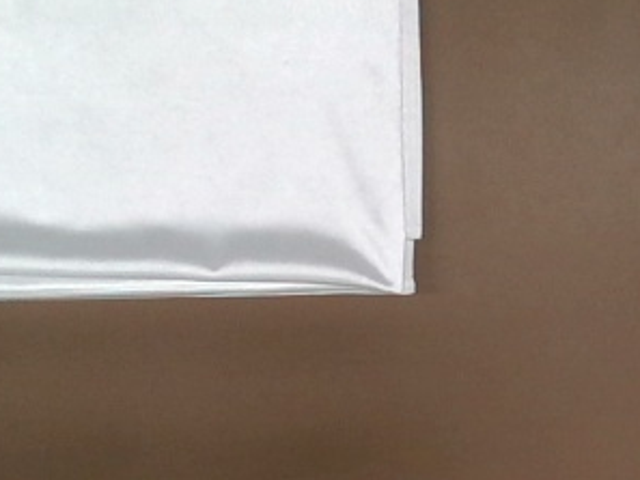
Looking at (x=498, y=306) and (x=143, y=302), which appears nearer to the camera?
(x=498, y=306)

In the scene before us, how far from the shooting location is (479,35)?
57.5 cm

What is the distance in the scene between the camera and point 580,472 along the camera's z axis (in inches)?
22.35

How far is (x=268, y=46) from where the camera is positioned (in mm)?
597

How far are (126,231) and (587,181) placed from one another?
1.055 feet

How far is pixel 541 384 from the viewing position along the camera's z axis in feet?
1.876

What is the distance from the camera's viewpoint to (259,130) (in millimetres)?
599

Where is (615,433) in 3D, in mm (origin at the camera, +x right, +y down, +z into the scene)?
(210, 137, 563)

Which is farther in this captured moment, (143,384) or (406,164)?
(143,384)

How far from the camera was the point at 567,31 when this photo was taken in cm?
56.4

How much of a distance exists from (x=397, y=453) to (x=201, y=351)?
0.520 ft

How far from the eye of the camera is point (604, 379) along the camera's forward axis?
1.850 ft

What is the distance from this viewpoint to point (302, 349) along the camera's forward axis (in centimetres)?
60.1

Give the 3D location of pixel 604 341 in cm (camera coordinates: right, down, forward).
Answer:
(19.9, 7.0, 56.4)

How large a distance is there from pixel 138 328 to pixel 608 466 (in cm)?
35.2

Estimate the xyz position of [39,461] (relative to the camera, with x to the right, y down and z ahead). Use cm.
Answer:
(-20.5, 16.5, 63.7)

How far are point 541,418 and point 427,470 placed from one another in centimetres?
9.1

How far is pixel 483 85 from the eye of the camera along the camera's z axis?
1.887ft

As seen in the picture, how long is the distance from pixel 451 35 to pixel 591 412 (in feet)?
0.916

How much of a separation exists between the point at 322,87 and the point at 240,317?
170 millimetres
